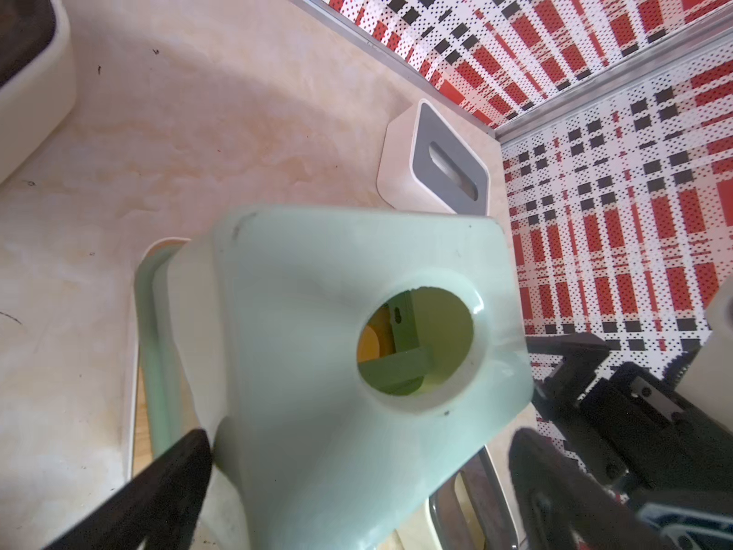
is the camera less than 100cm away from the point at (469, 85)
yes
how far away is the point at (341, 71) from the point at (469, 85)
322mm
